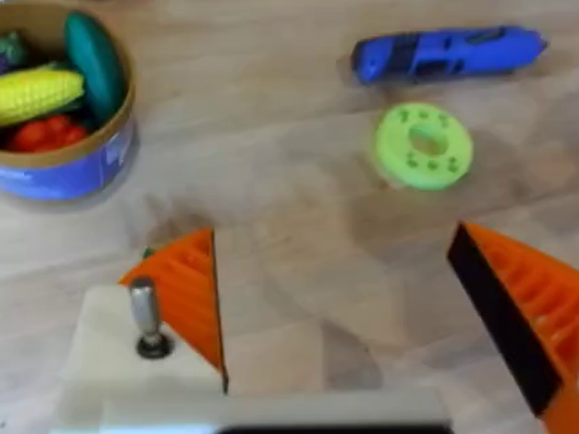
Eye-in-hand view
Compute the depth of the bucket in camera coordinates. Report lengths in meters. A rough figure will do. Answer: approx. 0.35 metres
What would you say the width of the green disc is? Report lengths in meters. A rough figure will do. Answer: approx. 0.09 metres
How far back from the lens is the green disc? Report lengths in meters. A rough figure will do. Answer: approx. 0.46 metres
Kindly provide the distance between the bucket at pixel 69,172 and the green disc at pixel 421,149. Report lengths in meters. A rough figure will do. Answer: approx. 0.32 metres
